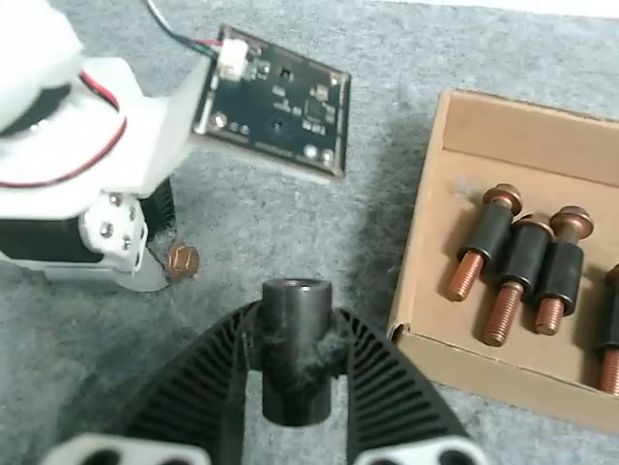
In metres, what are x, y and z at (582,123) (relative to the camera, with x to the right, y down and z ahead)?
(0.142, -0.059, 0.237)

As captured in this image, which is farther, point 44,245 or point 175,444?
point 44,245

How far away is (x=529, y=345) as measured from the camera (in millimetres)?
192

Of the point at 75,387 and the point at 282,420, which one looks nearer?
the point at 282,420

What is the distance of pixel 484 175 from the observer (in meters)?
0.26

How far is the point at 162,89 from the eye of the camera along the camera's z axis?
0.30 metres

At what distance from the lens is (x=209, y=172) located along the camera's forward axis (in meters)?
0.25

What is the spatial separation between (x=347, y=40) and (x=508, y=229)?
216 millimetres

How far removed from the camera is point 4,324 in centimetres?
18.9

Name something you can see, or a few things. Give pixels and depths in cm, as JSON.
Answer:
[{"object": "black sleeve", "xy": [295, 343], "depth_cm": 10.6}]

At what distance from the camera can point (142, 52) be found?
325 mm

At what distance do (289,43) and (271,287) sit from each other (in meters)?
0.29

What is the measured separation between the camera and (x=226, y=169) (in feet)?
0.84

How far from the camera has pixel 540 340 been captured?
194mm

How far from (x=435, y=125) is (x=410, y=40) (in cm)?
16.5

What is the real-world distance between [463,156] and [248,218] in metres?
0.14

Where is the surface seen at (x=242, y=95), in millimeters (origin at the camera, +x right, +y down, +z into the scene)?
(-23, -40, 128)

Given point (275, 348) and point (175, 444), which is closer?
point (175, 444)
